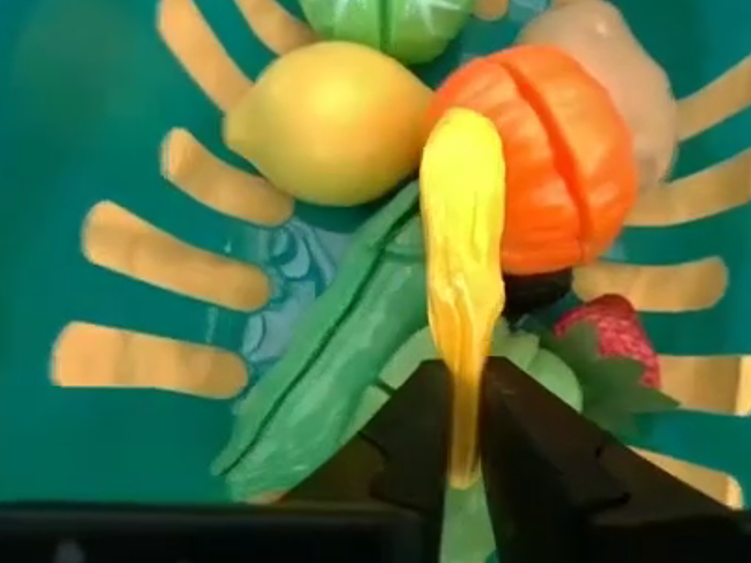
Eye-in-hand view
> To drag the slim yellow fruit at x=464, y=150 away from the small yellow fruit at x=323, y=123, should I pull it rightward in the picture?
yes
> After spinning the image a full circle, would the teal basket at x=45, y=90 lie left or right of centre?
left
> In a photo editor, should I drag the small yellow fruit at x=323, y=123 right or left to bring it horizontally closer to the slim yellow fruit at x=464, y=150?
right
